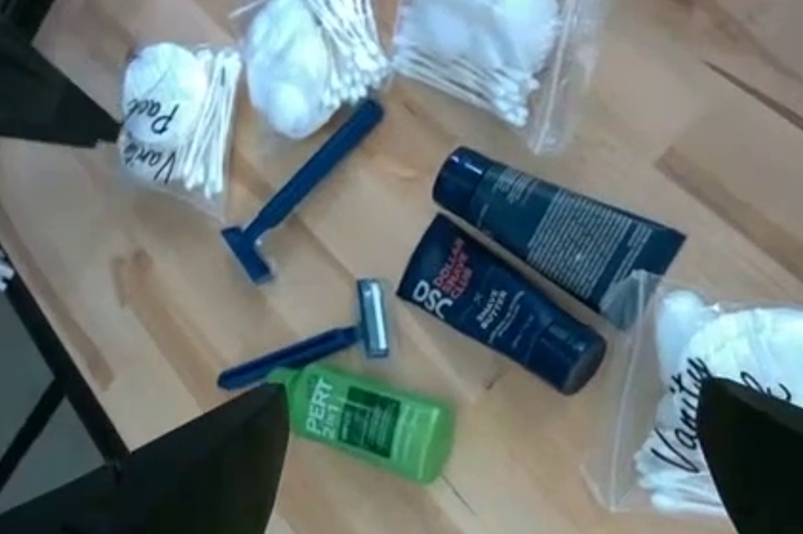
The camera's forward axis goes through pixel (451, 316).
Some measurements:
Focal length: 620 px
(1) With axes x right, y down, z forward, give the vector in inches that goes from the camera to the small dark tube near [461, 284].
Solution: (0.2, -0.5, 11.1)
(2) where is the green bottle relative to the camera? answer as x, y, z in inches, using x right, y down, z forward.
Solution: (-1.1, 2.0, 10.8)
